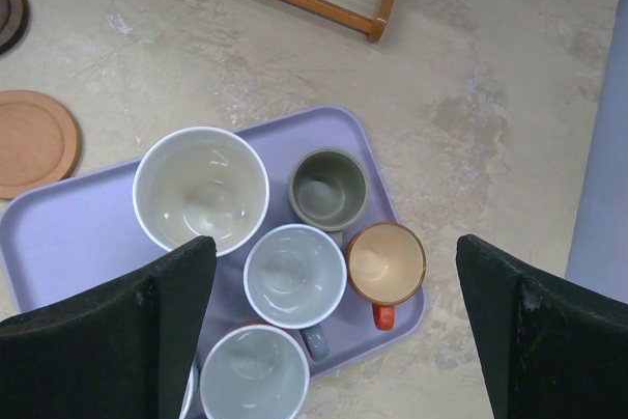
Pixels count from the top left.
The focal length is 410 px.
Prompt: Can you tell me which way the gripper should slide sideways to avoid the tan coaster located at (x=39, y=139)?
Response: Right.

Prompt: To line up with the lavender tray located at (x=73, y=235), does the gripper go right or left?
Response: Left.

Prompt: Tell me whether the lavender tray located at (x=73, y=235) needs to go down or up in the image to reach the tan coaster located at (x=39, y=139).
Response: Up.

